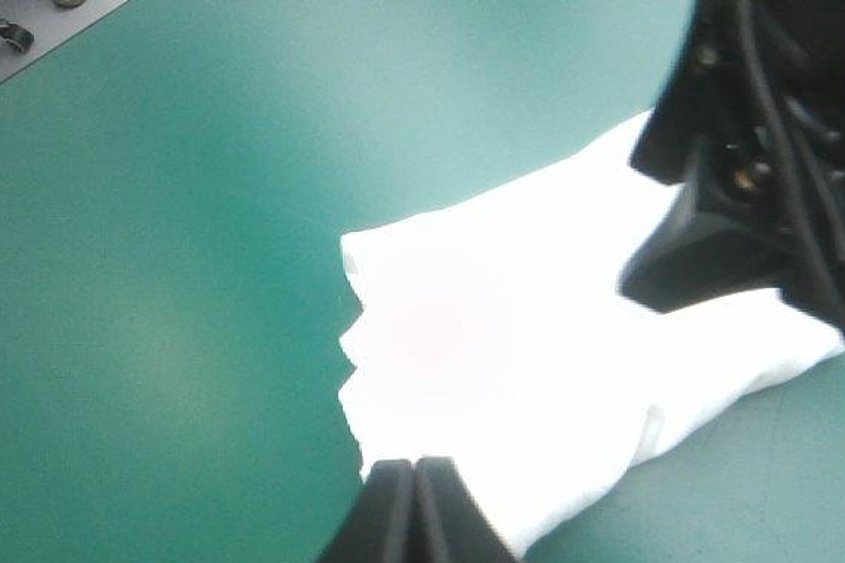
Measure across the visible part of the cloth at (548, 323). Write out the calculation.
Actual size ≈ 17.8 cm
Edges: (470, 199), (636, 461)
Size in the image = sqrt((636 - 470)^2 + (461 - 199)^2) = 310 px
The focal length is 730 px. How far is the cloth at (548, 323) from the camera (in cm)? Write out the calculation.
Distance from the camera = focal length * actual size / size in the image = 730 * 17.8 / 310 = 41.9 cm
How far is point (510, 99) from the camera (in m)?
0.458
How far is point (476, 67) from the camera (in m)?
0.471
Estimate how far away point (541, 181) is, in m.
0.436
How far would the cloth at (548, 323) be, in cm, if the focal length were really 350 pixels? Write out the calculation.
Distance from the camera = focal length * actual size / size in the image = 350 * 17.8 / 310 = 20.1 cm
